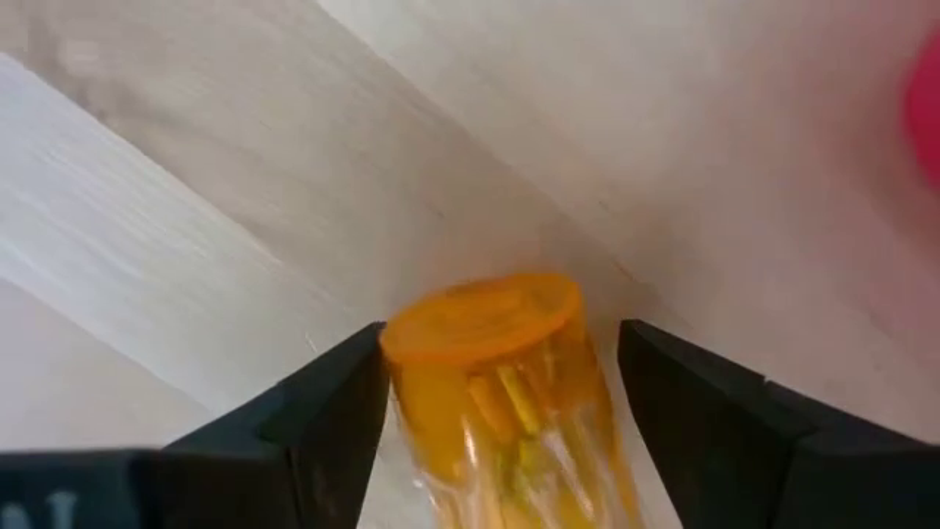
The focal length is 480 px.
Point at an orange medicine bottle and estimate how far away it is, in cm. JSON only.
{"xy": [497, 376], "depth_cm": 8.9}
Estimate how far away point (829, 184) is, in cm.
10.3
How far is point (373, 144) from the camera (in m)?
0.104
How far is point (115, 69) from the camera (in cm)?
10.1
